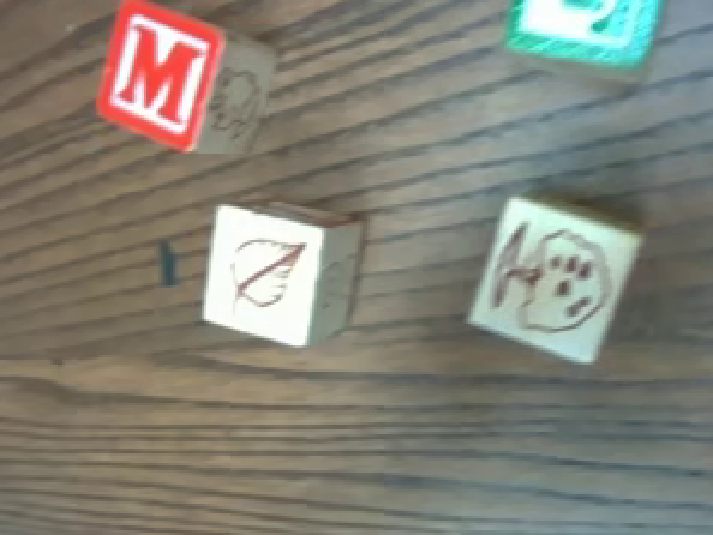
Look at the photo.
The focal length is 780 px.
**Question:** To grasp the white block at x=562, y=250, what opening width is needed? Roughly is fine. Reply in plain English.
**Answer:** The physical width of the white block at x=562, y=250 comes out to 3cm.

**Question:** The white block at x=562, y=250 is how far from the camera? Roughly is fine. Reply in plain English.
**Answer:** The white block at x=562, y=250 is at a depth of 17cm.

